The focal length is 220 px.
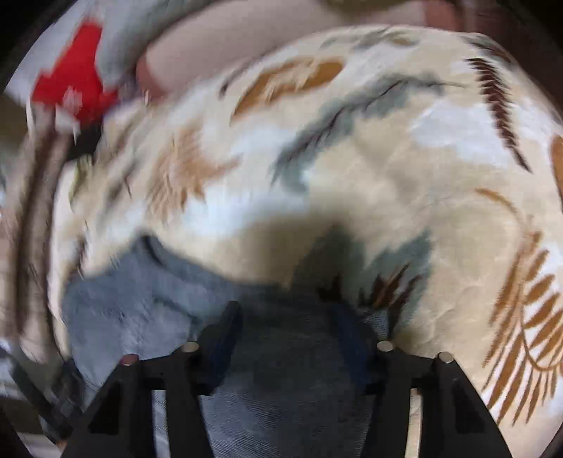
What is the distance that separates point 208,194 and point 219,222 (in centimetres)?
3.6

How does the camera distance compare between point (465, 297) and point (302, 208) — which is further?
point (302, 208)

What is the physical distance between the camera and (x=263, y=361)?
0.384 feet

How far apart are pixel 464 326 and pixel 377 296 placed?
0.054 meters

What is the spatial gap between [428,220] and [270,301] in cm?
10.6

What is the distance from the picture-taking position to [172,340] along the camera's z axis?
0.474 feet

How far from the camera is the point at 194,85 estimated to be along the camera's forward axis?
0.321m

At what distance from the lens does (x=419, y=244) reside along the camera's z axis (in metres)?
0.105

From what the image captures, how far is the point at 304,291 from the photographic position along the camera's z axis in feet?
0.408

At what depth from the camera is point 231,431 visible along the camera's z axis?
0.335ft

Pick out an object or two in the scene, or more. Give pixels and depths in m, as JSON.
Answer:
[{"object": "leaf blanket", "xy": [422, 176], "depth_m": 0.109}, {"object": "jeans", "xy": [282, 388], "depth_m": 0.106}]

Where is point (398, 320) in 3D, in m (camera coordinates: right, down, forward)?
(0.061, 0.039, 0.101)

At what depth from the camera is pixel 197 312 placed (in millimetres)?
146

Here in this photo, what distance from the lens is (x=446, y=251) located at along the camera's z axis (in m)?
0.091

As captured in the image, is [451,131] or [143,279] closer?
[451,131]

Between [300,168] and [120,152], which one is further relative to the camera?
[120,152]

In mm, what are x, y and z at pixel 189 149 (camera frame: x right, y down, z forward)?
(-117, -120, 224)

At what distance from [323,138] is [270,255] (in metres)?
0.103
